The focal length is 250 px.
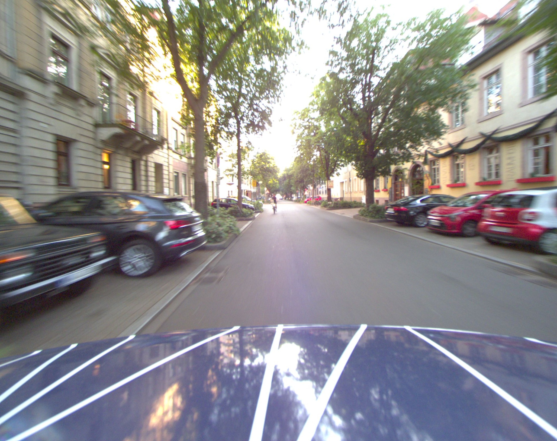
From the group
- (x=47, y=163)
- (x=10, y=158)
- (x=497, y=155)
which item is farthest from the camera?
(x=497, y=155)

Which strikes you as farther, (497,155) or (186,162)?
(186,162)

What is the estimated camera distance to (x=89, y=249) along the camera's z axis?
3.73 m

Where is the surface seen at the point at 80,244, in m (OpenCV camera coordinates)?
(-2.88, 0.33, 3.65)

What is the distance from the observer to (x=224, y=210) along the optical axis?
58.3 ft

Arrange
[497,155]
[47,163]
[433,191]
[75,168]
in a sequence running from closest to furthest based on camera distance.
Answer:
1. [47,163]
2. [75,168]
3. [497,155]
4. [433,191]

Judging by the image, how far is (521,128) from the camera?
11.2m

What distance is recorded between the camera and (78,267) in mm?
3390

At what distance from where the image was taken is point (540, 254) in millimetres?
5639

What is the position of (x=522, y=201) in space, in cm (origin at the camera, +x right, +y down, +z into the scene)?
(596, -47, 595)

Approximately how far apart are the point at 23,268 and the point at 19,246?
707 millimetres

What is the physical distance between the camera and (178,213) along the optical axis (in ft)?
17.3

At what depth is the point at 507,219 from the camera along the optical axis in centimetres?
612

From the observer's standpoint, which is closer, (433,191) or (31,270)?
(31,270)

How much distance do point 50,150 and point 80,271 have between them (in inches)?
318

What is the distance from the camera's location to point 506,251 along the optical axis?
6783 millimetres

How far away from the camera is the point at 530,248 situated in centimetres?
570

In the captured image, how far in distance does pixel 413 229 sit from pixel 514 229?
4784 millimetres

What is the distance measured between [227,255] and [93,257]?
12.9ft

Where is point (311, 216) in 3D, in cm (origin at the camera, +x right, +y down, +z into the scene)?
(247, -33, 1849)

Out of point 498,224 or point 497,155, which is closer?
point 498,224

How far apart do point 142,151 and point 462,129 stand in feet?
64.3

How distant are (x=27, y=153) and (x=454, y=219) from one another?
14.1m
